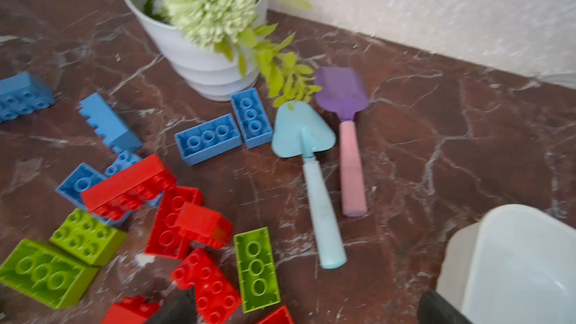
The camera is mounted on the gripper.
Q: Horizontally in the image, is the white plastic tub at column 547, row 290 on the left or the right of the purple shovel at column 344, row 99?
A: right
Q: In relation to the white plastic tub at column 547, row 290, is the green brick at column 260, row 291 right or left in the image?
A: left
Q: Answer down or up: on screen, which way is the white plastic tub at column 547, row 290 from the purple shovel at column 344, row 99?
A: down
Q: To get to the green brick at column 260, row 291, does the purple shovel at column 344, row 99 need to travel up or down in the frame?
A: down
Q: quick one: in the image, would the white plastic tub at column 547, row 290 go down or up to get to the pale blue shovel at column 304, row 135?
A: up
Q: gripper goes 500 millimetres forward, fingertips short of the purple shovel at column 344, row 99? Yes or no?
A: no
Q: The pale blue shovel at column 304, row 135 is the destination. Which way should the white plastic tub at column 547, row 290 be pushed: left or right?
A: left
